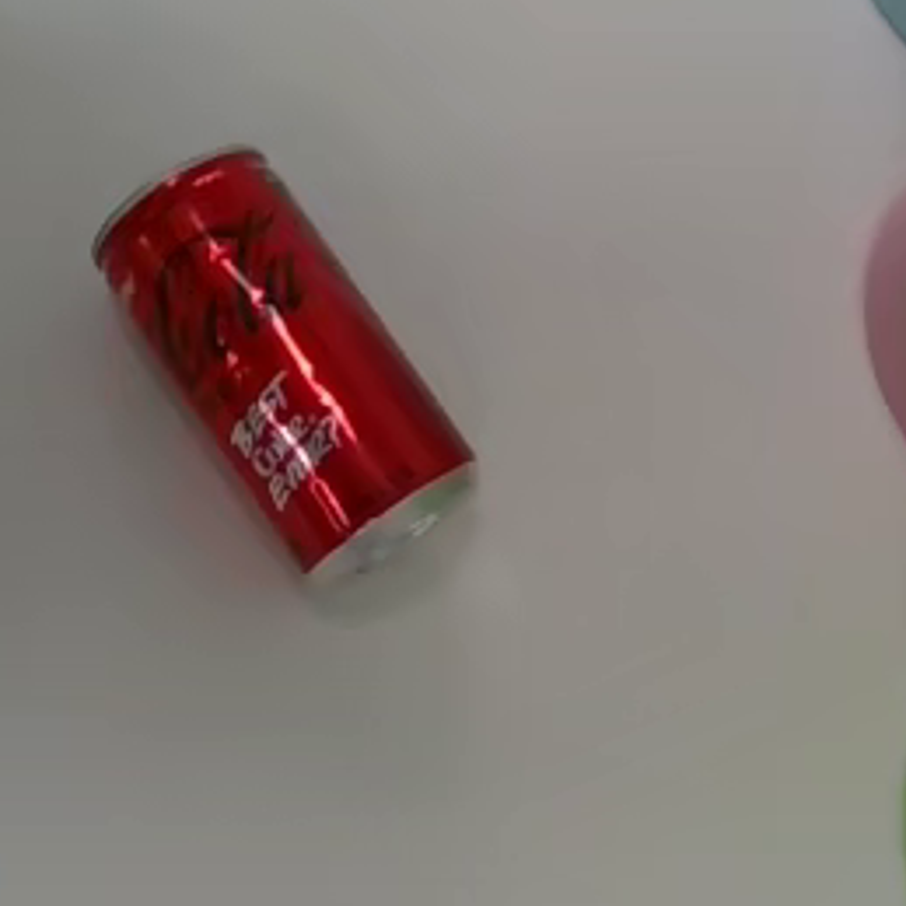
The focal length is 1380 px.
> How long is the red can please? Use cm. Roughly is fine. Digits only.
11
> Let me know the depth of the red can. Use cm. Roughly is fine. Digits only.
32
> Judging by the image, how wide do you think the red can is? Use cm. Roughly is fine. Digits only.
5
